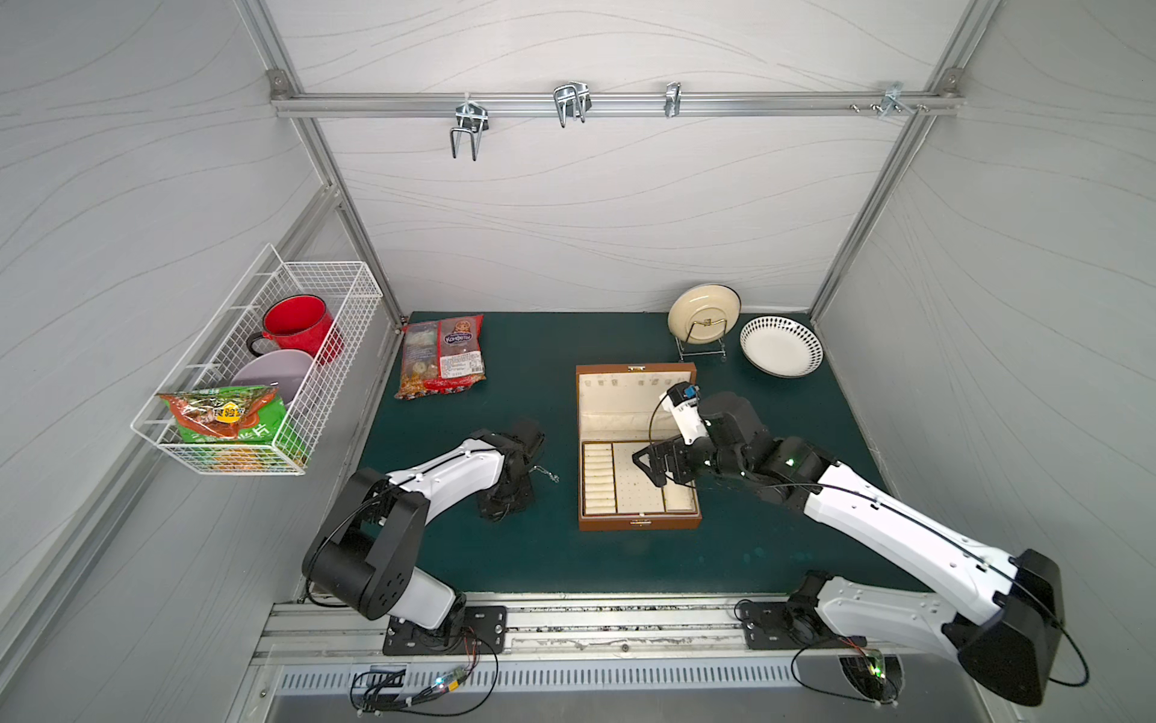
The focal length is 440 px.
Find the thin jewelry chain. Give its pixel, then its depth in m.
(556, 479), 0.930 m
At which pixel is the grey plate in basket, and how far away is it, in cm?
(291, 366), 63.9 cm
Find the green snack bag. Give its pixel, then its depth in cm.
(248, 414), 54.2 cm
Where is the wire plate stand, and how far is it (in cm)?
(720, 353), 112.1 cm
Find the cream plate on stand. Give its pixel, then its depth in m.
(702, 314), 1.030 m
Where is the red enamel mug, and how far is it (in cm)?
(301, 321), 66.6 cm
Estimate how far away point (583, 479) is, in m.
0.866
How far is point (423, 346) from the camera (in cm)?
109.9
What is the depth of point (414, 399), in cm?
105.1
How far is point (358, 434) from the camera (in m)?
1.054
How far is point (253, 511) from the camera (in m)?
0.727
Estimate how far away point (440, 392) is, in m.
1.058
